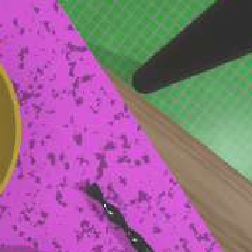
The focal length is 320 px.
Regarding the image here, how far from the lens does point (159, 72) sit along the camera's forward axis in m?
0.752

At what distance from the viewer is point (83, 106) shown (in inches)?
8.79

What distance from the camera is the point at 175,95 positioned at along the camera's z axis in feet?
3.559

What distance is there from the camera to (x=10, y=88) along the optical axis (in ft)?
0.601

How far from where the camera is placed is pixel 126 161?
0.228 meters
